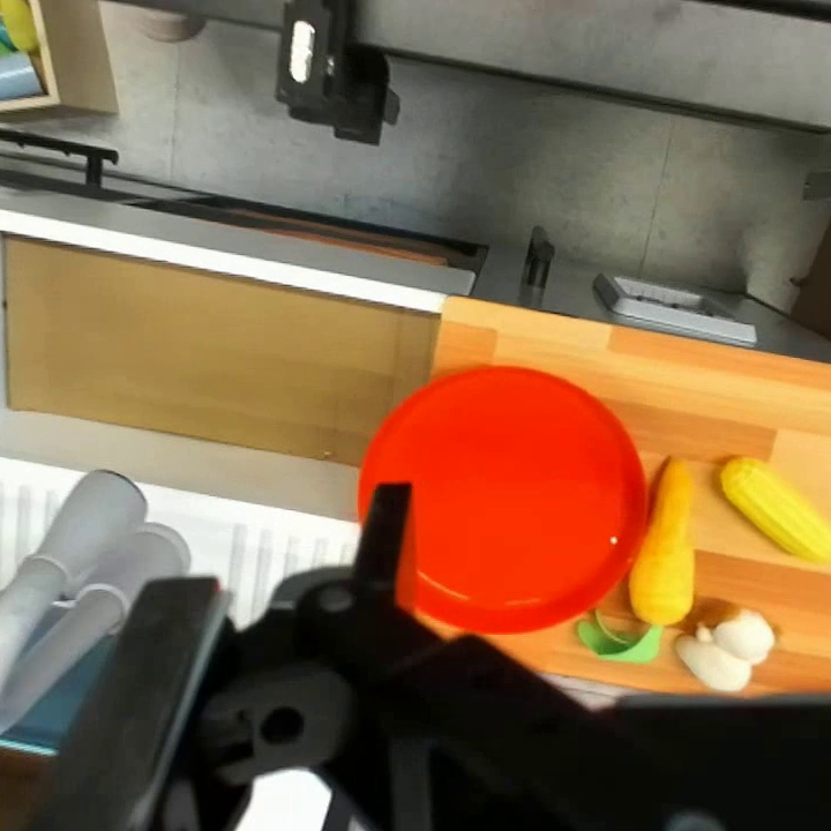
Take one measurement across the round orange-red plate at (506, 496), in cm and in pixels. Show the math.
Real span ≈ 18.4 cm
Edges: (446, 375), (564, 622)
Span in pixels = sqrt((564 - 446)^2 + (622 - 375)^2) = 274 px
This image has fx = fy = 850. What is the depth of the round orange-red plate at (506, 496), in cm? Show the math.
Depth = focal length * real span / span in pixels = 850 * 18.4 / 274 = 57.1 cm
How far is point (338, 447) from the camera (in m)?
0.667
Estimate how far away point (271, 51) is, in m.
1.083
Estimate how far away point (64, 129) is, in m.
1.109
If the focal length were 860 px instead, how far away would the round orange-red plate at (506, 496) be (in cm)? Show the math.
Depth = focal length * real span / span in pixels = 860 * 18.4 / 274 = 57.8 cm
